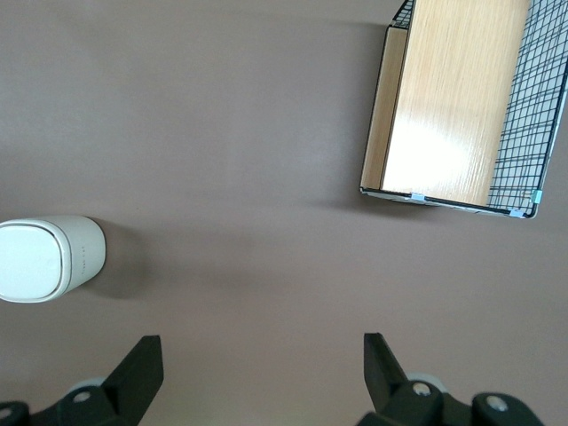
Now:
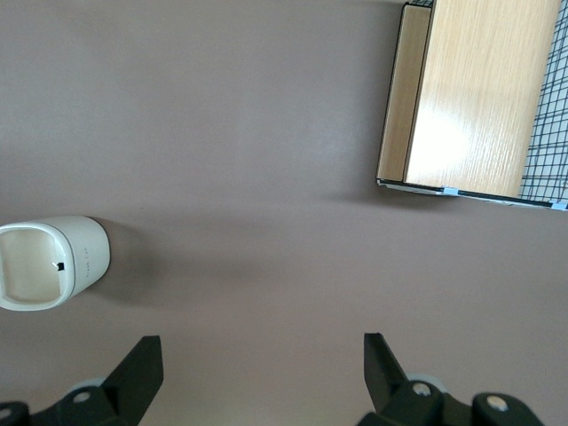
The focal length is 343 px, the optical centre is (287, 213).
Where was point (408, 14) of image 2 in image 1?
[391, 36]
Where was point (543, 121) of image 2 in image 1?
[508, 136]
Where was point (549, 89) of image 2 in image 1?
[514, 107]
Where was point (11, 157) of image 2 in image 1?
[16, 158]
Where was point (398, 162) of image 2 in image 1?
[378, 172]
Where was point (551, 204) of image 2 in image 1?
[509, 211]
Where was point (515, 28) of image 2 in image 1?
[482, 52]
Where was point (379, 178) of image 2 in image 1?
[362, 187]
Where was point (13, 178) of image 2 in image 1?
[16, 178]
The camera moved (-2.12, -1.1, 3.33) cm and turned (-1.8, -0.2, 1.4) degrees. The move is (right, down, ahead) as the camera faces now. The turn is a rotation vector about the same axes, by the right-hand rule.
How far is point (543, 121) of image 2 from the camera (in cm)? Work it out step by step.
Match in image 1: (508, 136)
Lens distortion: small
With the camera's turn undone = (508, 136) rotated by (1.8, 0.2, -1.4) degrees = (509, 119)
Parallax in x = 509 - 543 = -34 px
Pixels from centre = 509 - 287 = 222 px
Depth = (focal length * move right - pixels from centre * move ahead) / parallax = (343 * (-2.12) - 222 * 3.33) / (-34) = (-727.16 - 739.26) / (-34) = -1466.42 / (-34) = 43.1 cm
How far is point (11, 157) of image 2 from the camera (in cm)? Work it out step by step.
Match in image 1: (16, 158)
Lens distortion: small
With the camera's turn undone = (16, 158) rotated by (1.8, 0.2, -1.4) degrees = (15, 154)
Parallax in x = 15 - 11 = 4 px, too small to triangulate
Estimated depth ~ 59.8 cm
